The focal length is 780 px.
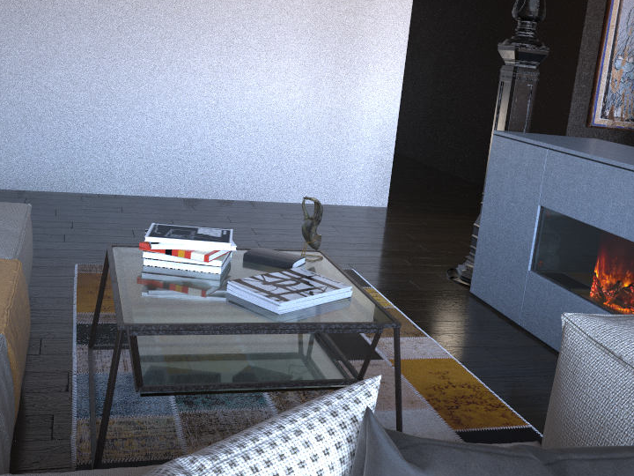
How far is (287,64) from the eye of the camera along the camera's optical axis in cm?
555

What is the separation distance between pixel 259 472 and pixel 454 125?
25.4ft

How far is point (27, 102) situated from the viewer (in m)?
5.13

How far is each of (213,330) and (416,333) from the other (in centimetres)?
143

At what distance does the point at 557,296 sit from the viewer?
3243mm

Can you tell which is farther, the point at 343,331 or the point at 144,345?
the point at 144,345

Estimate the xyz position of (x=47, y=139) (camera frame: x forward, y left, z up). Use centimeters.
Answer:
(522, 179, 65)

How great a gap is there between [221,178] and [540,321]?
9.54 feet

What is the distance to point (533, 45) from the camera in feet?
12.7

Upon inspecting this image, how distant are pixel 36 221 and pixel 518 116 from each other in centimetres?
273

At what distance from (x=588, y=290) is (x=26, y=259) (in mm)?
2150

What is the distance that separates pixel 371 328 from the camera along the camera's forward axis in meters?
2.18

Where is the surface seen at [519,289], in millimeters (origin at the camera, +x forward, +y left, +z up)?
(3520, -919, -233)

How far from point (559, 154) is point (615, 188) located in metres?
0.39

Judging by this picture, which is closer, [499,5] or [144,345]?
[144,345]

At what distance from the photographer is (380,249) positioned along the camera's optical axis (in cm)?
469

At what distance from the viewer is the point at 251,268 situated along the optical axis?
2553 millimetres

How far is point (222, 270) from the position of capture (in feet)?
8.18

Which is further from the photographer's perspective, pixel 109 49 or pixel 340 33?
pixel 340 33

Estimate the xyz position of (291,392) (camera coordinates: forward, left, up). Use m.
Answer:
(2.61, 0.09, -0.51)

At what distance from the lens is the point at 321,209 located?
267 centimetres

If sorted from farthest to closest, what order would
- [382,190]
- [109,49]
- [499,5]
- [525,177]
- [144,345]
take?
1. [499,5]
2. [382,190]
3. [109,49]
4. [525,177]
5. [144,345]

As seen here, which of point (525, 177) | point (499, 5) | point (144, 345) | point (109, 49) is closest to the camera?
point (144, 345)
